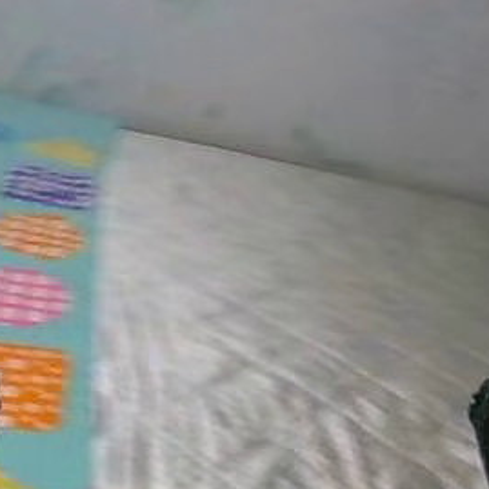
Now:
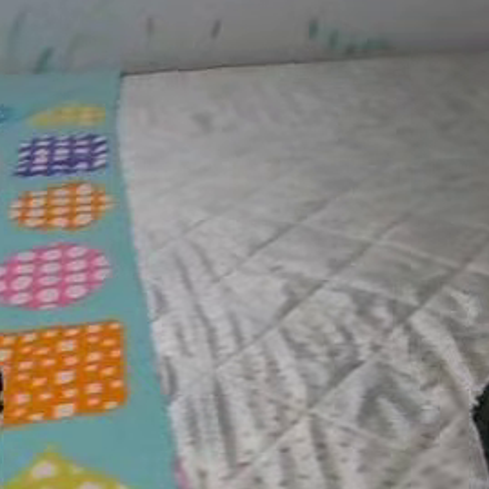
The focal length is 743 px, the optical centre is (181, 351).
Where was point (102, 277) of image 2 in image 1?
[60, 309]
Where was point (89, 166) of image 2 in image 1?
[71, 204]
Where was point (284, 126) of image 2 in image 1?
[252, 215]
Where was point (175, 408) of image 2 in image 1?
[100, 443]
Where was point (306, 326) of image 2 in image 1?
[229, 398]
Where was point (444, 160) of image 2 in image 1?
[381, 283]
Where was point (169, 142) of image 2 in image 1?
[147, 202]
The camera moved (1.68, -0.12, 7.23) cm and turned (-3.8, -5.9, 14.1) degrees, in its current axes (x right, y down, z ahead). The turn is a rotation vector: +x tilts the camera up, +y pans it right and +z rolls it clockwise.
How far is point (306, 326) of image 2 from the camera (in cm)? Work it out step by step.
Match in image 1: (229, 398)
Lens distortion: small
Without the rotation = (229, 398) rotated by (3.8, 5.9, -14.1) degrees = (310, 327)
Shift in x = 310 − 306 = 4 px, too small to triangulate
Depth by eye ≈ 69.3 cm
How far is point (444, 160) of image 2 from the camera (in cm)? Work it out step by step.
Match in image 1: (381, 283)
Lens distortion: small
Without the rotation = (381, 283) rotated by (3.8, 5.9, -14.1) degrees = (437, 172)
Shift in y = 172 − 160 = 12 px
Pixels from centre = 172 − 351 = -179 px
Depth = (focal length × move down − pixels from centre × move ahead) ÷ shift = (743 × (-0.12) − (-179) × 7.23) ÷ 12 = (-89.16 − (-1294.17)) ÷ 12 = 1205.01 ÷ 12 = 100.4 cm
